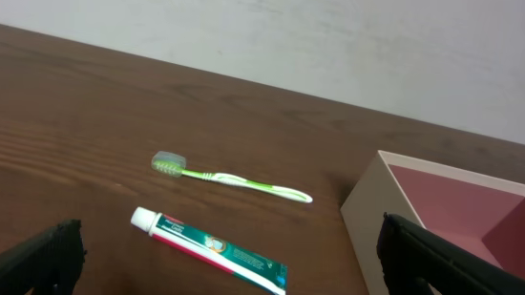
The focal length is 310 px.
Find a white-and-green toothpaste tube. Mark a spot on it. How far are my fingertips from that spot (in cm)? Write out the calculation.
Where the fingertips would meet: at (222, 233), depth ≈ 9.5 cm
White-and-green toothpaste tube: at (208, 249), depth ≈ 26.3 cm
Forward = object depth − fingertip depth = 26.3 − 9.5 = 16.8 cm
Right of the fingertips ≈ -1.3 cm
Down from the fingertips ≈ 7.3 cm
Distance = √(forward² + right² + down²) = √(16.8² + (-1.3)² + 7.3²) = 18.4 cm
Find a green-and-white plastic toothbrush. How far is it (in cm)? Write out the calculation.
Pixel: (222, 178)
Edge pixels: (152, 158), (299, 202)
Size in pixels = √((299 − 152)² + (202 − 158)²) = 153 px
Physical size ≈ 17.8 cm
Distance = focal length × physical size ÷ size in pixels = 310 × 17.8 ÷ 153 = 36.1 cm
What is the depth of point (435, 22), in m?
0.552
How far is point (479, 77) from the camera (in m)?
0.610
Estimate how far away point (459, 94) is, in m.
0.631
